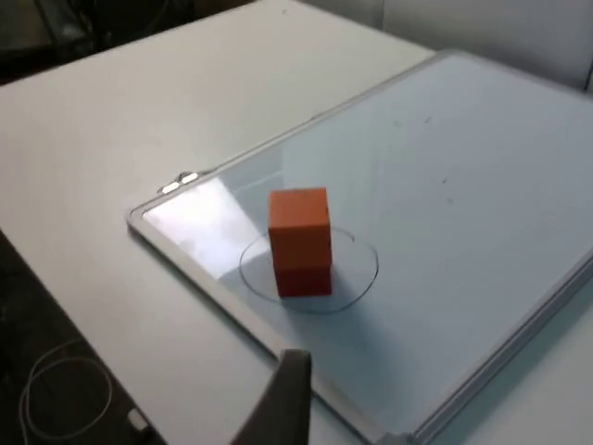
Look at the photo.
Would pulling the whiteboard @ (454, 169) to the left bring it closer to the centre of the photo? yes
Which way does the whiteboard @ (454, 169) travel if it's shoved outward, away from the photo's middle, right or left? right
